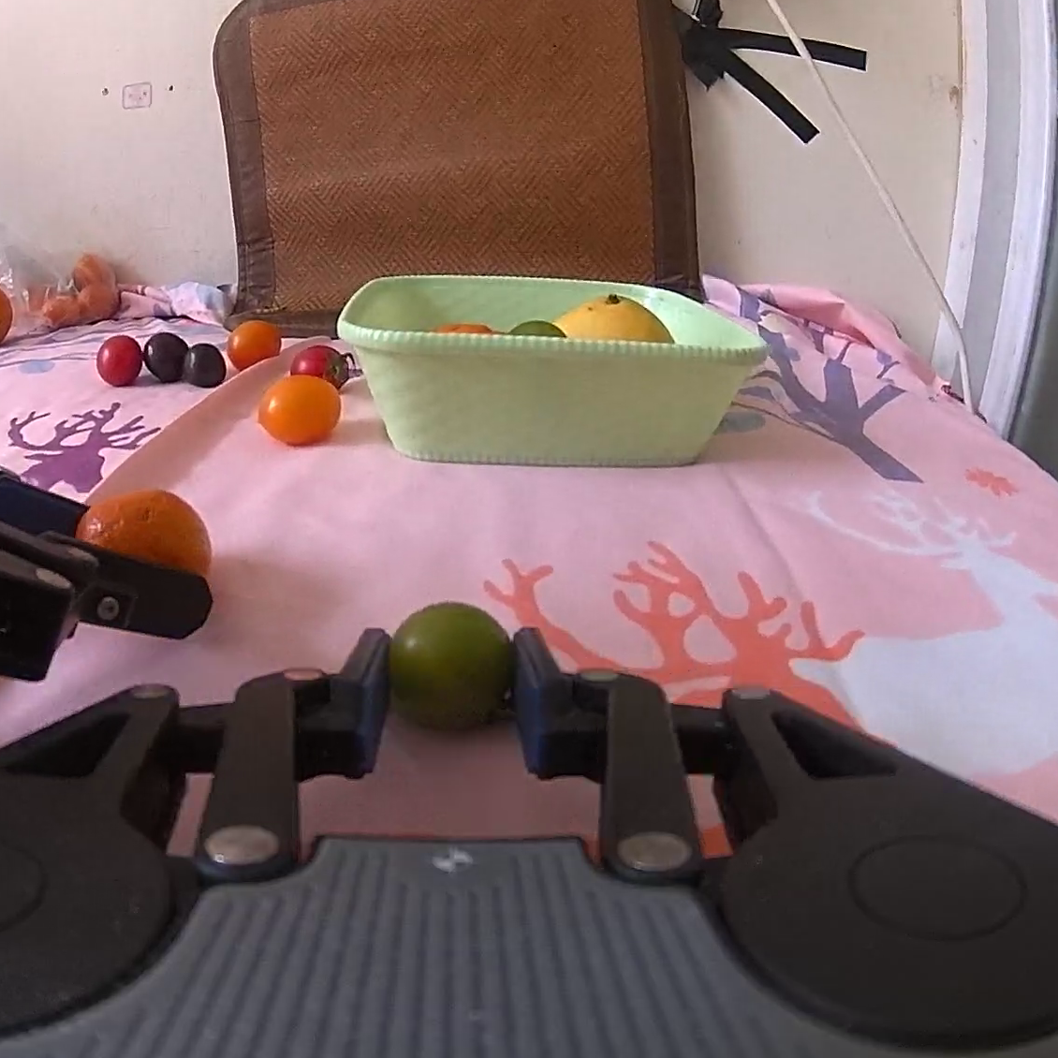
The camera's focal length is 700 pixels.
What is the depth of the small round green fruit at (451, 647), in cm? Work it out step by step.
Physical size ≈ 2.6 cm
Edge pixels: (451, 602), (451, 732)
Size in pixels = 732 - 602 = 130 px
Depth = focal length × physical size / size in pixels = 700 × 2.6 / 130 = 14.0 cm
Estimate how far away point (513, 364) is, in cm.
24.2
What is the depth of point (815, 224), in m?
0.502
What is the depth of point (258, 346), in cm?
38.8
